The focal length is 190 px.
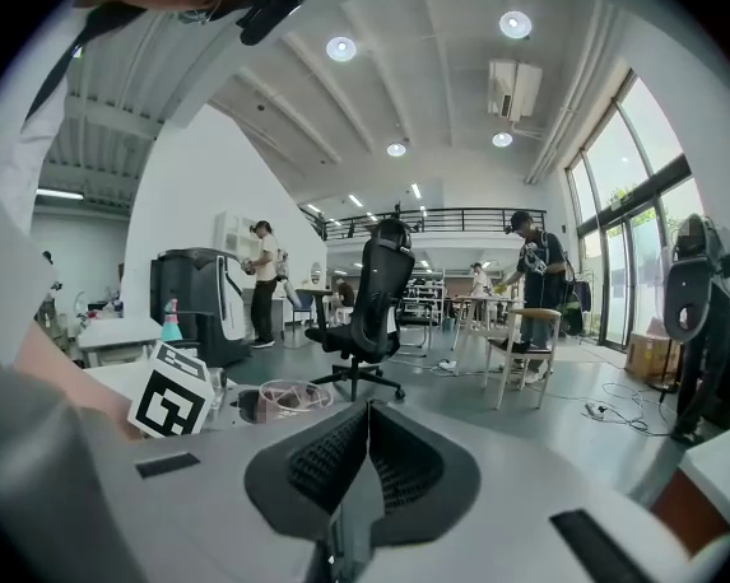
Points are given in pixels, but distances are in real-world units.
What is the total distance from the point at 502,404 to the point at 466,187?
6.358 meters

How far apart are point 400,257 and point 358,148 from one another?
7.041 m

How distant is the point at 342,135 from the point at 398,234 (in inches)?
264.01

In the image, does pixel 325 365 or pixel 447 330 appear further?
pixel 447 330

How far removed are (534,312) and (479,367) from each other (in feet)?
3.668

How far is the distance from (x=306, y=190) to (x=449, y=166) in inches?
217.73

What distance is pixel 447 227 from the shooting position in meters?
5.728

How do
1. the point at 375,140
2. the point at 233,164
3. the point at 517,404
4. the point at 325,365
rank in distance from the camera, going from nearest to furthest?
the point at 517,404, the point at 325,365, the point at 233,164, the point at 375,140

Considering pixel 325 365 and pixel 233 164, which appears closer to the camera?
pixel 325 365

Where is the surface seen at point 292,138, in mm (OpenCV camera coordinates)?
(-2434, -5158, 5342)

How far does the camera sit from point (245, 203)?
2.788 metres

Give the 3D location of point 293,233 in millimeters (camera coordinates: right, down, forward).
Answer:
(-1532, -1257, 3950)

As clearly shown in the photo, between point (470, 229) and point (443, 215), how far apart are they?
0.946 meters

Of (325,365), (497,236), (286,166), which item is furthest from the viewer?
(286,166)

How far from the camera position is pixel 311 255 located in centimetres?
460.7

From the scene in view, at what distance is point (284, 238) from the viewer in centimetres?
371.0

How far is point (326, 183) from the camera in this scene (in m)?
7.073

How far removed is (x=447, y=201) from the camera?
18.375ft

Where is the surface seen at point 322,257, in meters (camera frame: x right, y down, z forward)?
(-1.181, -0.955, 5.323)

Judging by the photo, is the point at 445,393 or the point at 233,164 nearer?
the point at 445,393

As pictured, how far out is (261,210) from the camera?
3.136 meters

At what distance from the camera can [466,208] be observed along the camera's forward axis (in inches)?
207.76

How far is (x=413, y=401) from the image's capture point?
45.64 inches
